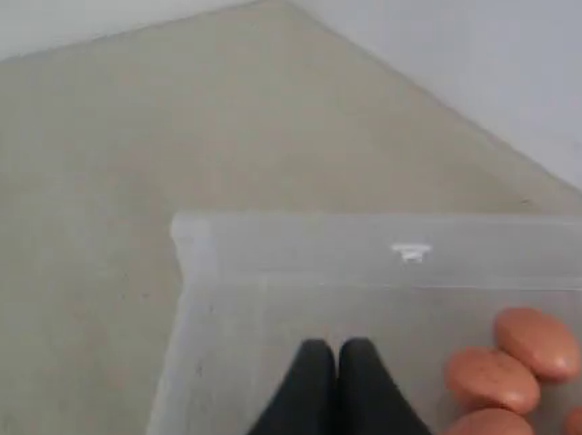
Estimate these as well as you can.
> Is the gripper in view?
Yes, the dark tips of the gripper are visible at the bottom edge.
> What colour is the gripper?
The gripper is black.
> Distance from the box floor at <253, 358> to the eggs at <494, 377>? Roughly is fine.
17 centimeters
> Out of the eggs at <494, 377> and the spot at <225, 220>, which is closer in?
the eggs at <494, 377>
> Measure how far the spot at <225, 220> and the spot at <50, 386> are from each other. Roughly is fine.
16 centimeters
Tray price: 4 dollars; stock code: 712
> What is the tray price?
The tray price is 4 dollars.
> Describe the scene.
A translucent whitish container sits on a plain beige-grey surface, with several reddish-brown egg-shaped objects at its right side. Dark gripper tips reach in from the bottom, and pale walls are visible in the background.
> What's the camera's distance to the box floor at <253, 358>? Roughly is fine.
47 centimeters
